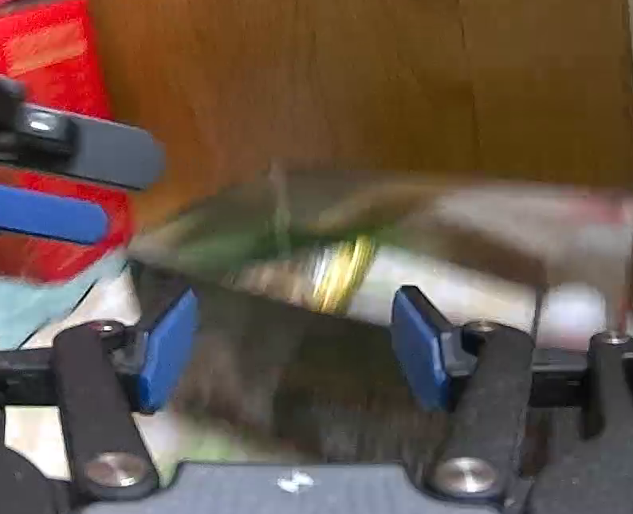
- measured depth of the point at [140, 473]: 5.9 cm
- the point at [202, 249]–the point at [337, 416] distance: 9.4 cm
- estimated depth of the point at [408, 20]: 32.2 cm
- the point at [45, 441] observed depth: 25.3 cm
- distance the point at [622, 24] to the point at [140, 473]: 31.6 cm
